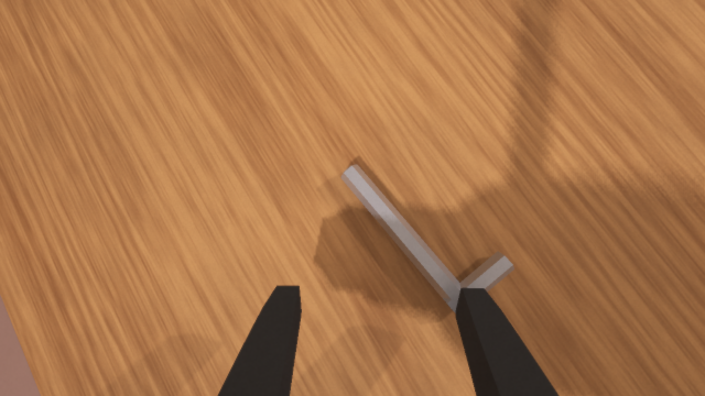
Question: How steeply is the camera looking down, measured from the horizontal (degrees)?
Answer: 79

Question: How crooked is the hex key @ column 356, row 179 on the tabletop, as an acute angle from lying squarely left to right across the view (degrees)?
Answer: 50

